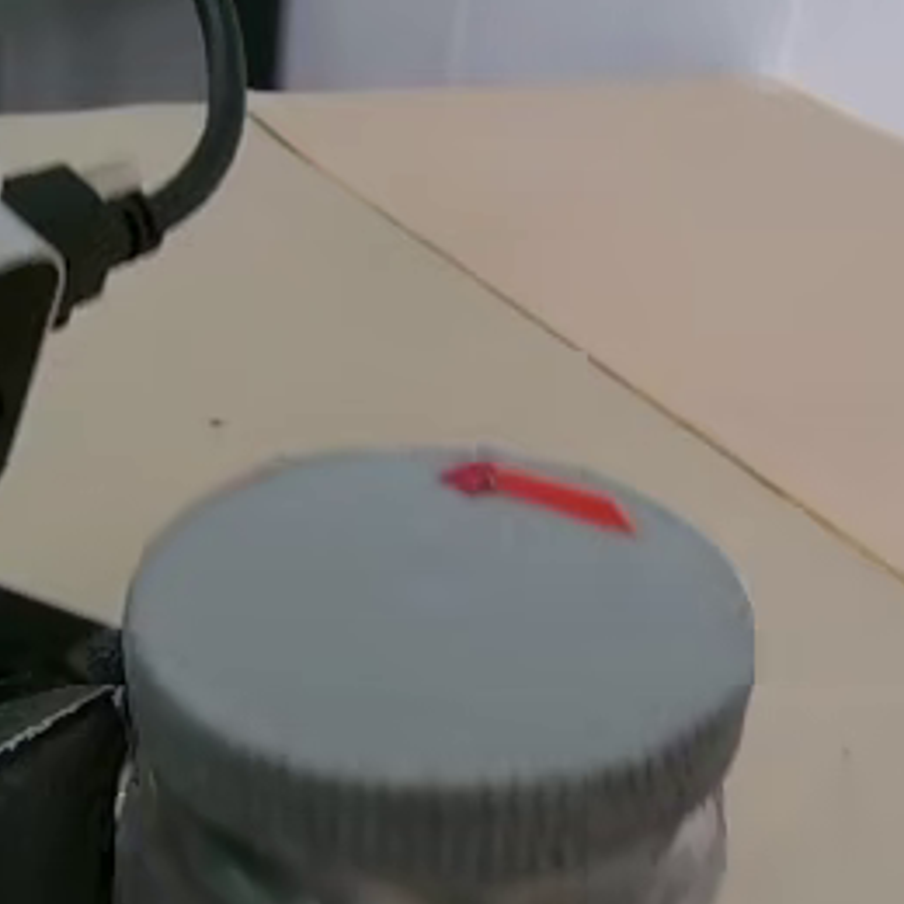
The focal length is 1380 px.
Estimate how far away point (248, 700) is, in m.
0.091
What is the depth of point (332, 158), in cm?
68.8
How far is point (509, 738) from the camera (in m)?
0.090
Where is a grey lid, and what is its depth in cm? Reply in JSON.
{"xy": [418, 665], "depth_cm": 9.5}
